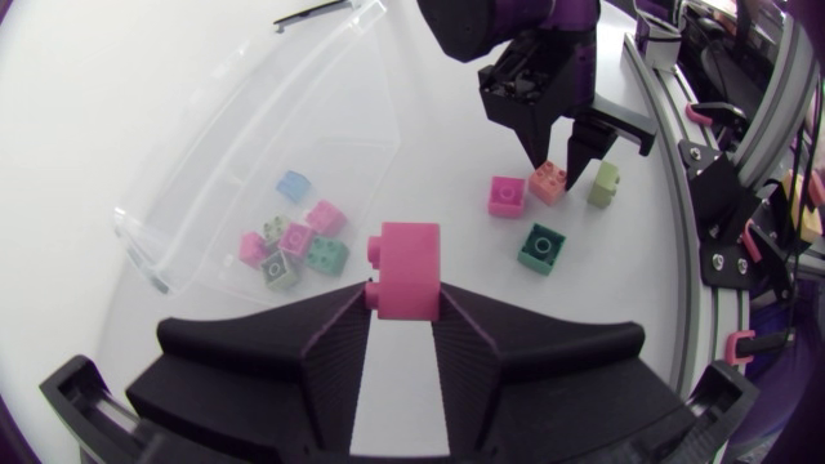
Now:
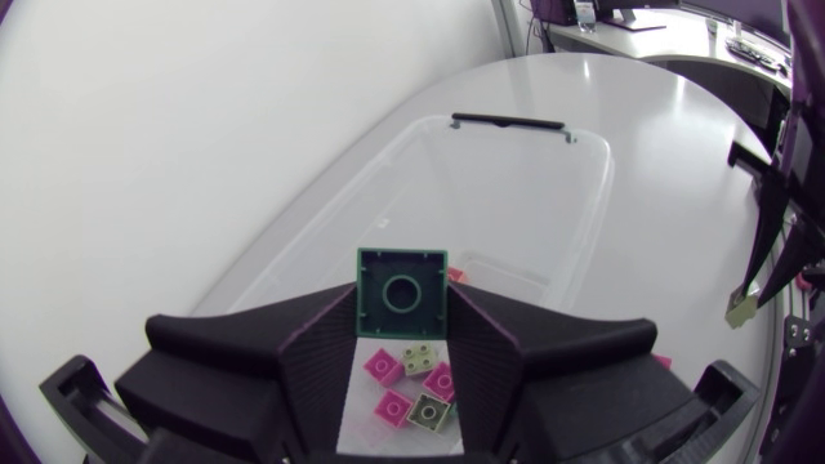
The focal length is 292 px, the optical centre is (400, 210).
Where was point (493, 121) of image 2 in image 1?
[298, 15]
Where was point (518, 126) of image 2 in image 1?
[316, 12]
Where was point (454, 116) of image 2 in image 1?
[275, 23]
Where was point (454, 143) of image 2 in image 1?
[280, 44]
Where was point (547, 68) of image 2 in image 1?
out of view
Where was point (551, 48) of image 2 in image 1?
out of view
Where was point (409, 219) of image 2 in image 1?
[251, 111]
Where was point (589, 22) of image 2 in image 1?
out of view
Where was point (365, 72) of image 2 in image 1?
[241, 27]
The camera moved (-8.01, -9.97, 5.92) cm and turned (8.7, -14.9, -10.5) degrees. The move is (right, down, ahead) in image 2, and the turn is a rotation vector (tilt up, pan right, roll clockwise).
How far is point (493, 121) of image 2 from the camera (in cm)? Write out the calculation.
In image 1: (298, 15)
Lens distortion: too large to triangulate
Estimated depth ≈ 23.2 cm
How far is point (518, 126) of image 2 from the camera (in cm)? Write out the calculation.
In image 1: (316, 12)
Lens distortion: too large to triangulate
Estimated depth ≈ 21.8 cm
